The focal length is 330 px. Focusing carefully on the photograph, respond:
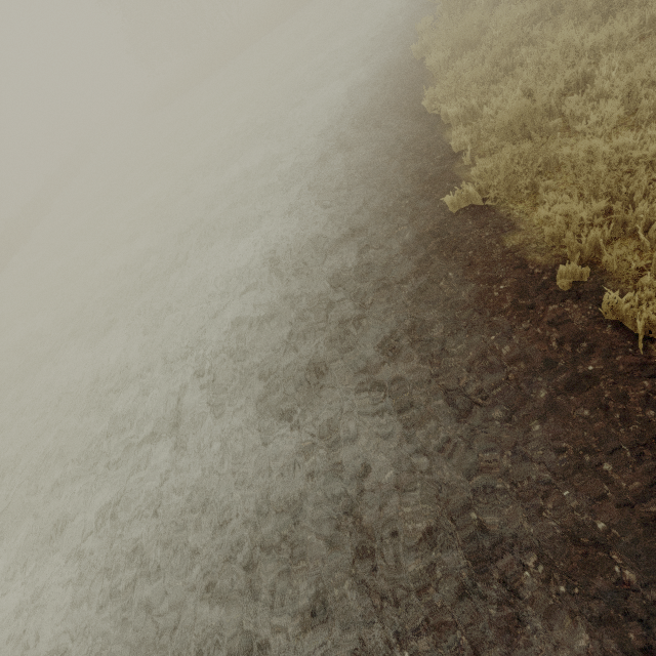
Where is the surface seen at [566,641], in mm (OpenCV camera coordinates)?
(1608, 2113, 2213)

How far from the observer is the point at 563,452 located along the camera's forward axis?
2.75 m

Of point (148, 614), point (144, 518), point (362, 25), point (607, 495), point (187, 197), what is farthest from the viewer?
point (362, 25)

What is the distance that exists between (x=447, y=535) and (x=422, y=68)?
32.4 ft

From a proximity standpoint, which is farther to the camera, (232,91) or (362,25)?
(232,91)

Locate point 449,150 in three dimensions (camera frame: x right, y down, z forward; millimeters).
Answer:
(2131, -3120, 5754)

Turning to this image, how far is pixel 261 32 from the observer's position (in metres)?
26.0

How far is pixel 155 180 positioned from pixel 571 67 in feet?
58.5

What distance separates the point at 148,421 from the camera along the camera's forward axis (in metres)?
5.88

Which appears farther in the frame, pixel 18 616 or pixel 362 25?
pixel 362 25

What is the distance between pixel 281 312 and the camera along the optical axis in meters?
5.68

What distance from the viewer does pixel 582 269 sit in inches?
129

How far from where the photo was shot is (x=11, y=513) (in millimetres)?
6418

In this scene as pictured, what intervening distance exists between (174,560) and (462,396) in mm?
3992

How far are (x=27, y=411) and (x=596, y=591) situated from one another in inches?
464

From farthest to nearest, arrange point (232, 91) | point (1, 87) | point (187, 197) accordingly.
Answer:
1. point (1, 87)
2. point (232, 91)
3. point (187, 197)

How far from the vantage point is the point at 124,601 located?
4094mm

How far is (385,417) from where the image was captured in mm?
3695

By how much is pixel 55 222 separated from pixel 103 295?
70.3ft

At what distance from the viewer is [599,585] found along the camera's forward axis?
7.43 feet

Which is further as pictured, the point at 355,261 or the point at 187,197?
the point at 187,197

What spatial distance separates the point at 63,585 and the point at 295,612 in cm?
401

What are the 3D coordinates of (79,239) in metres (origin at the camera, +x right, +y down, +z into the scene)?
(-13.72, -4.90, 18.11)
